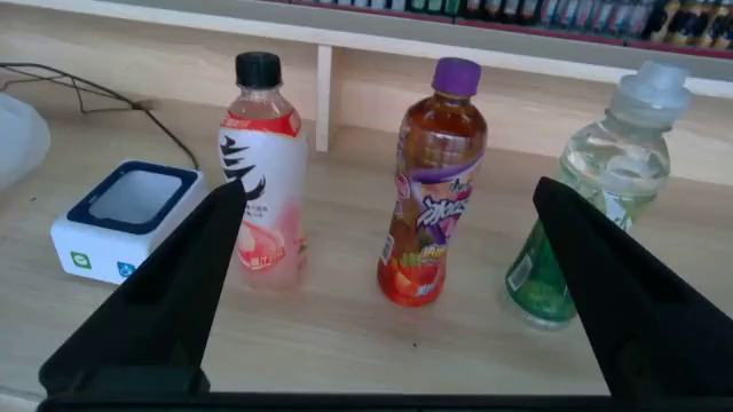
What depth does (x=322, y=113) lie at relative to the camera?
556 mm

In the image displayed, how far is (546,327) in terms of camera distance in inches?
13.75

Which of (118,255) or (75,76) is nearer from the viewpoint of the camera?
(118,255)

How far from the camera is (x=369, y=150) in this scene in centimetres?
58.4

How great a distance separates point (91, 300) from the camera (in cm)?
34.0

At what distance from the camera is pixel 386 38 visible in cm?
45.0

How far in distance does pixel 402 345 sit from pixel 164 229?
0.235 metres

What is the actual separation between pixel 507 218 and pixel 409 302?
206 millimetres

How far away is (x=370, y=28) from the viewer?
1.591 feet

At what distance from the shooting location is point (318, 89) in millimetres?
533

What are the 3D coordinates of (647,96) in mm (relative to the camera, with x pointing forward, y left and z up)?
(241, -182, 71)

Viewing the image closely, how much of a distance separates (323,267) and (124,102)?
20.92 inches

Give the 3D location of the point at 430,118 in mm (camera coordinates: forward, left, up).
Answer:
(257, -44, 60)

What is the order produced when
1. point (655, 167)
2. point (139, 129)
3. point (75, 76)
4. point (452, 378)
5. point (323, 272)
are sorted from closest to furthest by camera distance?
point (655, 167)
point (452, 378)
point (323, 272)
point (139, 129)
point (75, 76)

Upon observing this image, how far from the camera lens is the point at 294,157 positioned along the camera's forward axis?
0.272m

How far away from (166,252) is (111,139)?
1.940 feet

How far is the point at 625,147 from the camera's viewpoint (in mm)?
257

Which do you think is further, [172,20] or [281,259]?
[172,20]

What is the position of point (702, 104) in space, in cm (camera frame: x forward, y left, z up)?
(54.4, -49.2, 14.8)

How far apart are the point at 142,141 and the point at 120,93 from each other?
202 mm

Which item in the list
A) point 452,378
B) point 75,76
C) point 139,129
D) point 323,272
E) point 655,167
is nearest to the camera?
point 655,167

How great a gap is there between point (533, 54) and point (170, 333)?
1.586 feet

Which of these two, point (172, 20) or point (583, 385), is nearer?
point (583, 385)
